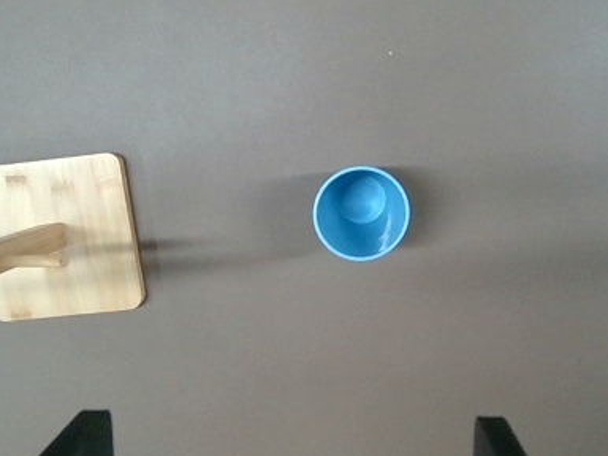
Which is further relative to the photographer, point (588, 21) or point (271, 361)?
point (271, 361)

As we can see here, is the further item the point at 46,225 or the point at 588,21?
the point at 46,225

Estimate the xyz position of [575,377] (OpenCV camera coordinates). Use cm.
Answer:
(27.8, 15.3, 61.4)

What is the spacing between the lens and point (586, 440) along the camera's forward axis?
2.048 ft

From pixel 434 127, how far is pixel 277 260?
0.20 meters

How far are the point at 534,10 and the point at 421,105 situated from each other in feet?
0.45

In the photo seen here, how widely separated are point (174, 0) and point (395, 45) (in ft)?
0.70

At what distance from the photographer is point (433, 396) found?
24.83 inches

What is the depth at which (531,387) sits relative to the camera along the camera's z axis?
62.0cm

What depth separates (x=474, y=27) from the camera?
567 mm

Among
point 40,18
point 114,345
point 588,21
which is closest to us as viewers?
point 588,21

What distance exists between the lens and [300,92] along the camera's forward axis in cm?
59.1

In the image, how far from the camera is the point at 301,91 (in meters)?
0.59

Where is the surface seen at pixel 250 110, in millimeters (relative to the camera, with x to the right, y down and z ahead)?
(-51, -115, 598)

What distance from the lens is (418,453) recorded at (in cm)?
64.2

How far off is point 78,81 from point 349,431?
0.45 meters

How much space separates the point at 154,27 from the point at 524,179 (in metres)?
0.39

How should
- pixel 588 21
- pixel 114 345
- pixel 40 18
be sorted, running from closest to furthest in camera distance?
pixel 588 21 → pixel 40 18 → pixel 114 345

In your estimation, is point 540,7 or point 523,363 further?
point 523,363

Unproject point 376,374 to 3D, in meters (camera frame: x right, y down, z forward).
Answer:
(0.075, 0.151, 0.632)

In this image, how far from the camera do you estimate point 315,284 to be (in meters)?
0.62

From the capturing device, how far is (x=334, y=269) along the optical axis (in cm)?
61.8

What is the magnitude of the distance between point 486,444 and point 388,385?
51.2cm
